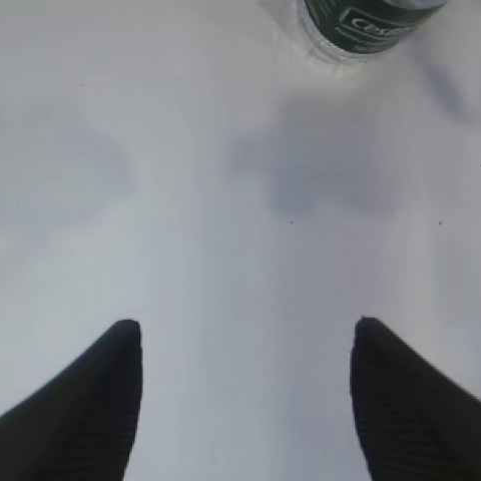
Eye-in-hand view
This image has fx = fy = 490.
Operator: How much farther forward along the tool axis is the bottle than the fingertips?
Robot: 13.6 cm
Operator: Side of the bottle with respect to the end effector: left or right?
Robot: right
